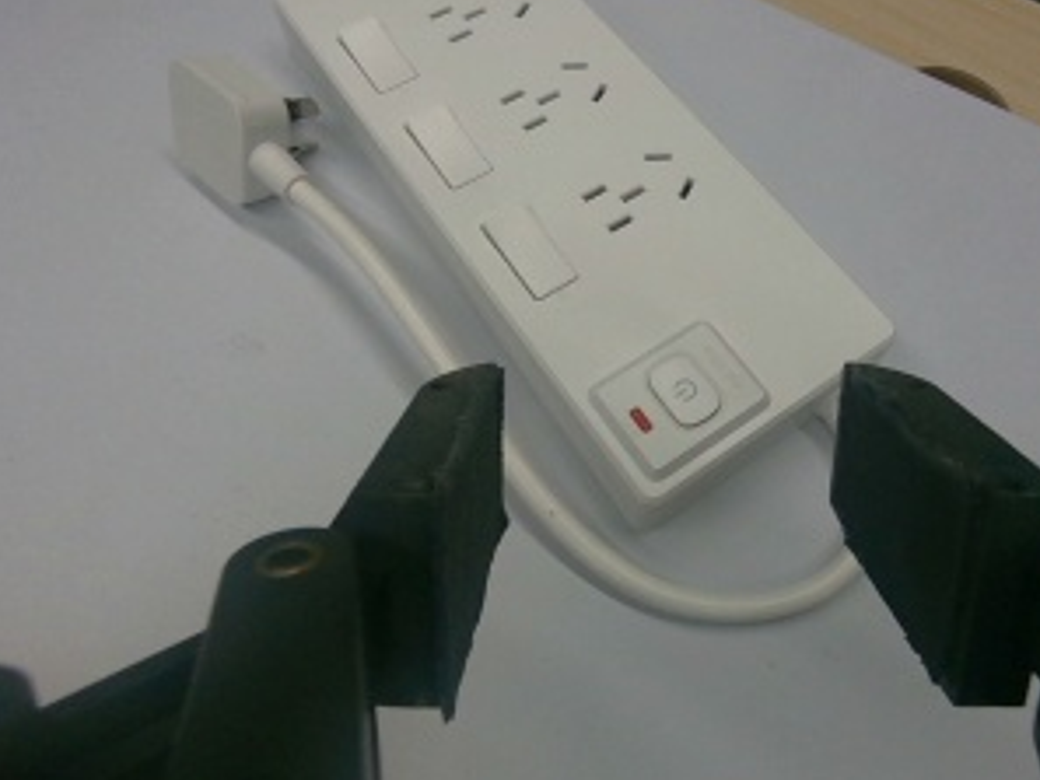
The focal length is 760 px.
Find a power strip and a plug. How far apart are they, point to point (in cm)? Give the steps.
Power strip: at (677, 316), depth: about 20.1 cm
Plug: at (232, 113), depth: about 21.3 cm
Difference across the image: about 13.7 cm
Depth difference = 21.3 - 20.1 = 1.2 cm
Distance = sqrt(difference across the image^2 + depth difference^2) = sqrt(13.7^2 + 1.2^2) = 13.8 cm
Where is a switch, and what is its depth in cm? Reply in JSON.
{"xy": [435, 127], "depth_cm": 22.5}
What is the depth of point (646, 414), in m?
0.187
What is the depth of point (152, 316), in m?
0.223
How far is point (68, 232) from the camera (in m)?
0.234
